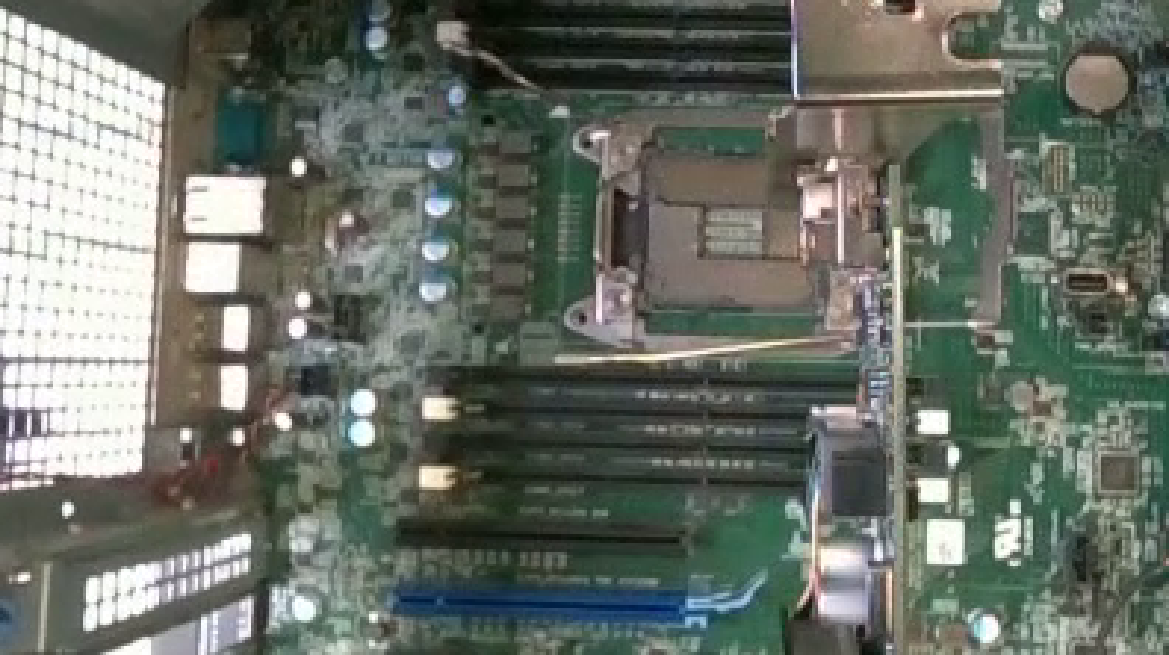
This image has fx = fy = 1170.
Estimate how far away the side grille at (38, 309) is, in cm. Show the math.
True size ≈ 10.9 cm
Edge pixels: (26, 486), (59, 36)
Apparent size = √((59 - 26)² + (486 - 36)²) = 451 px
Depth = focal length × true size / apparent size = 1170 × 10.9 / 451 = 28.3 cm
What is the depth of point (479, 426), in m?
0.35
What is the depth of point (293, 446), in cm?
36.2
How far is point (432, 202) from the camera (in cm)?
35.7
